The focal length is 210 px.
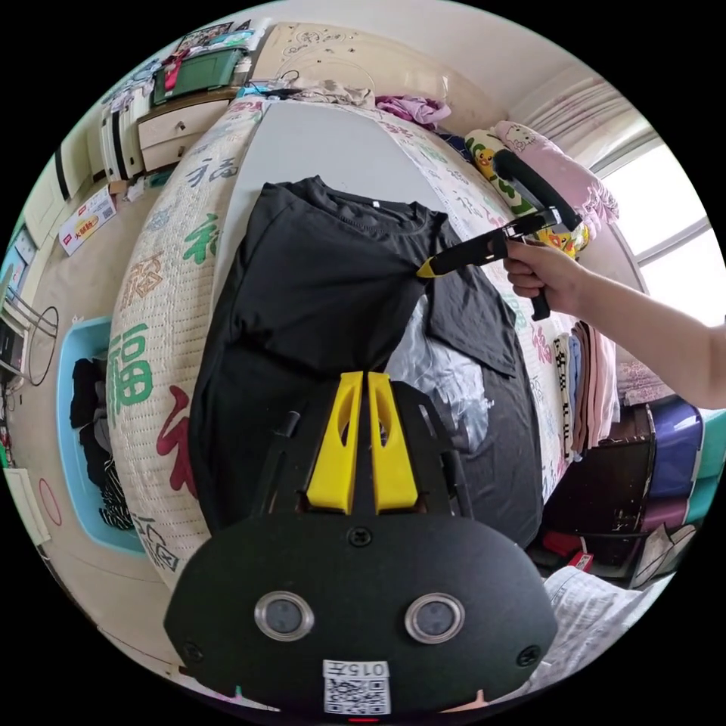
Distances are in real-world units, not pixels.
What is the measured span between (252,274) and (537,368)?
59.2 centimetres

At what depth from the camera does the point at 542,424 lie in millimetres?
383

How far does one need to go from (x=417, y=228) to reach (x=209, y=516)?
491 millimetres

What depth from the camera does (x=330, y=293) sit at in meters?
0.23

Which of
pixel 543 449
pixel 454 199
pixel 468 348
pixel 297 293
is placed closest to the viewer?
pixel 297 293

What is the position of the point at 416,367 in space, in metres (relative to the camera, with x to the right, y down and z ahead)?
(0.060, -0.001, 0.250)

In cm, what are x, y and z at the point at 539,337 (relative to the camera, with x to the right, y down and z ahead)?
(47.3, -8.4, 46.1)

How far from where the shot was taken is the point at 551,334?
1.677 feet

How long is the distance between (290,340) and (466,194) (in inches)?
32.57

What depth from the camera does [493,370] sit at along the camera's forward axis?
31.0 cm

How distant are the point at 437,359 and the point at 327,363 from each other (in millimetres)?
142

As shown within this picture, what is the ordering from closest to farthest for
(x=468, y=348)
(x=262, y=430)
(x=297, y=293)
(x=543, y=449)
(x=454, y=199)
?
(x=262, y=430) → (x=297, y=293) → (x=468, y=348) → (x=543, y=449) → (x=454, y=199)

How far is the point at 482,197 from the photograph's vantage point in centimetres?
63.9

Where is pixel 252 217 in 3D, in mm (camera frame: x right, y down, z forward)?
(-144, -190, 204)

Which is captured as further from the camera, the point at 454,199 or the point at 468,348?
the point at 454,199

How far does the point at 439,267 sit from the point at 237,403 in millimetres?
278

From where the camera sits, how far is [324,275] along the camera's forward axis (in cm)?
23.1

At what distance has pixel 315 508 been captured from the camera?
59mm

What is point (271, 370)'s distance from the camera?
0.618 ft

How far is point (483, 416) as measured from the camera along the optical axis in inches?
10.80

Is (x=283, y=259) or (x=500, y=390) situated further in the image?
(x=500, y=390)

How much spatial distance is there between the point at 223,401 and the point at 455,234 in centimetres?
49.0

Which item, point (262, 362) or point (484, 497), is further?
point (484, 497)
